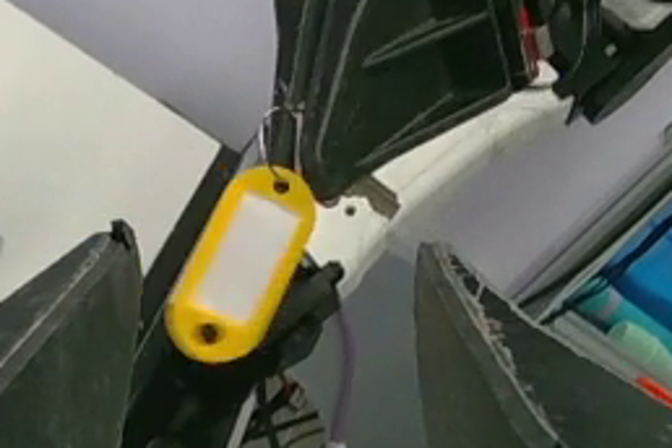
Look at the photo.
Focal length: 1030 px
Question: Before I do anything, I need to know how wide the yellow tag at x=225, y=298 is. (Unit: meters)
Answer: 0.023 m.

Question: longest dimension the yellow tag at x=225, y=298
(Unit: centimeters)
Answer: 4.7 cm.

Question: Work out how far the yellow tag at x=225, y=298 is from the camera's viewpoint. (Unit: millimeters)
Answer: 233 mm.

